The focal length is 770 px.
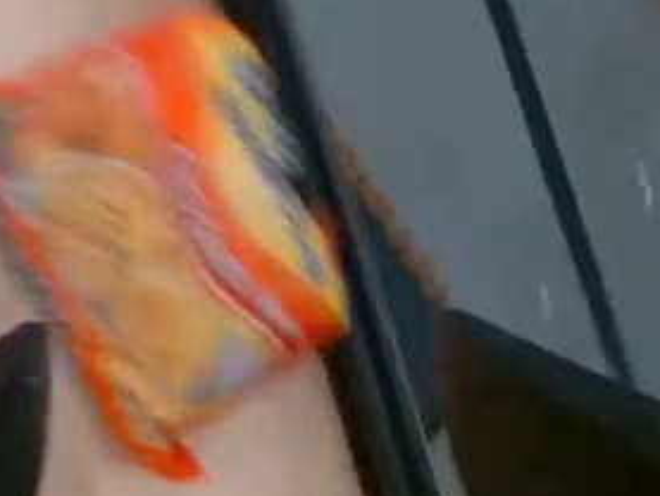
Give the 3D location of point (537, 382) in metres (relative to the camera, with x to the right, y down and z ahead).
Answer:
(0.022, 0.015, 0.091)

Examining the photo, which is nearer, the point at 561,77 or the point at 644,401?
the point at 644,401

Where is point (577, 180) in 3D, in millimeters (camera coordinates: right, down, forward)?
(507, -144, 1779)

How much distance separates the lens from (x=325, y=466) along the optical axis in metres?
0.288

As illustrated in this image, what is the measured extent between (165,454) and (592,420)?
7.22 inches

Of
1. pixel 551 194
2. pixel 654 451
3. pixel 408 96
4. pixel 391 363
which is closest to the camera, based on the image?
pixel 654 451

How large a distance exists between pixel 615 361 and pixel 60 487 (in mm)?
1661

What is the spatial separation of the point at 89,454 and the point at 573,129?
1694mm

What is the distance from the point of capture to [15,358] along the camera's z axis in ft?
0.286

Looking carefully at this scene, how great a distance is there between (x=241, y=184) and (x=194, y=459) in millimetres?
89

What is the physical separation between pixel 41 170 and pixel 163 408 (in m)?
0.082

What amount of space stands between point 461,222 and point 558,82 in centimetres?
45.7

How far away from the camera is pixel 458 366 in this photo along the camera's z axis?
4.09 inches

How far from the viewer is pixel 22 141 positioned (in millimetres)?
221

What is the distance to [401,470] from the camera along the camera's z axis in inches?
11.71

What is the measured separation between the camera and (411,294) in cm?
143.2

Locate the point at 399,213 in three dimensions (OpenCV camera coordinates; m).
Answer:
(0.117, -0.063, 1.469)

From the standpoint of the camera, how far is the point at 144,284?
0.230 m

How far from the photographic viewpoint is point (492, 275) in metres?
1.584

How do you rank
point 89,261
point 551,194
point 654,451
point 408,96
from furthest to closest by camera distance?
point 551,194 > point 408,96 > point 89,261 > point 654,451

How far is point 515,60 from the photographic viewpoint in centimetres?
173.0

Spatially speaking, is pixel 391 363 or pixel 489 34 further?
pixel 489 34
